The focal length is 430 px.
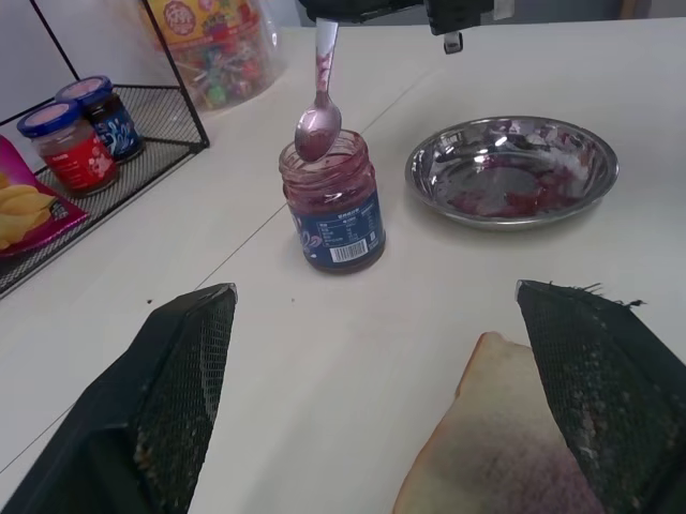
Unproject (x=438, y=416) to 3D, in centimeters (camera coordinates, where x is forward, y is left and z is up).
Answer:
(20.5, -4.6, -7.6)

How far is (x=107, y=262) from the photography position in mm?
361

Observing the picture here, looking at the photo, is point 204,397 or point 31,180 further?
point 31,180

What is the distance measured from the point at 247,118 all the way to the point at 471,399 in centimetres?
45.2

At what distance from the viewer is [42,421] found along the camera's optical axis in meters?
0.250

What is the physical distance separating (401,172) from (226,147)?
0.730ft

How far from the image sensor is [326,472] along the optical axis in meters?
0.196

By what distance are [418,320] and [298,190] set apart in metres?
0.104

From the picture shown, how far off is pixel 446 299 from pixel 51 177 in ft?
1.528

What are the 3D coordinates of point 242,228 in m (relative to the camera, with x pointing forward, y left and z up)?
(0.357, 0.085, 0.026)

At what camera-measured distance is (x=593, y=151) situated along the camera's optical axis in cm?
29.5

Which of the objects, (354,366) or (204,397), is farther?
(354,366)

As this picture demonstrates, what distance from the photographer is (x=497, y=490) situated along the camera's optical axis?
167 millimetres

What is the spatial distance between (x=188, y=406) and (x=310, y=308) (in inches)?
8.00

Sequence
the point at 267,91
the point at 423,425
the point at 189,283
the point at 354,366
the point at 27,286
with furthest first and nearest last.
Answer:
the point at 267,91 > the point at 27,286 > the point at 189,283 > the point at 354,366 > the point at 423,425

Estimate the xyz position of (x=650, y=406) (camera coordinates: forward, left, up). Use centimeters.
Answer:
(6.1, -4.4, -2.1)

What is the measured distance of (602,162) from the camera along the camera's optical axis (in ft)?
0.935

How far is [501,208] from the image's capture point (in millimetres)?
301

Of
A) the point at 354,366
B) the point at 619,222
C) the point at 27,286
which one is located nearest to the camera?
the point at 354,366

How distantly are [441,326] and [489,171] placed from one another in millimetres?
151

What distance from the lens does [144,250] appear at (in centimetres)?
36.3

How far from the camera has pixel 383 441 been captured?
202 millimetres
